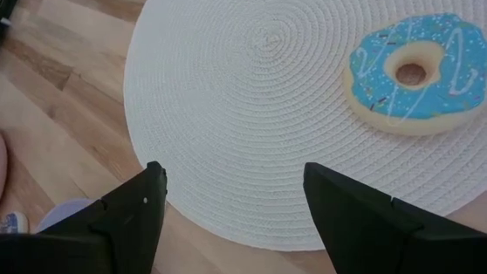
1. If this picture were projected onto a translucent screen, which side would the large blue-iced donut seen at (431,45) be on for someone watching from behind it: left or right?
left
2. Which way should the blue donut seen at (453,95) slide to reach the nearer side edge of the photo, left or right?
right
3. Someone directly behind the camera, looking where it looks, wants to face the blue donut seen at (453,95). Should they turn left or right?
right
